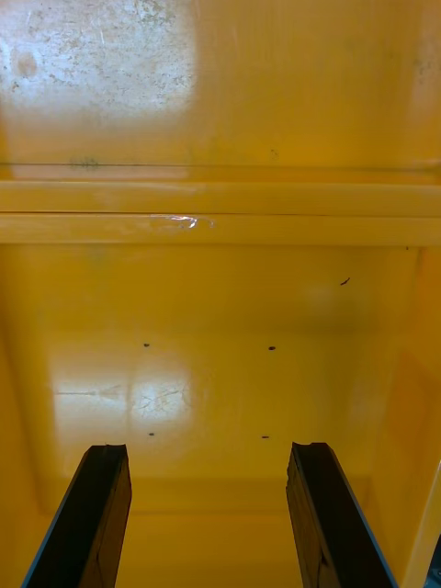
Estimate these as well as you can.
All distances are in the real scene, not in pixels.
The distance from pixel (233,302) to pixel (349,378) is 11 centimeters.
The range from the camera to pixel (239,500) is 33 centimeters.
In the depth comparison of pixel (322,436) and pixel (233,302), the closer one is pixel (233,302).
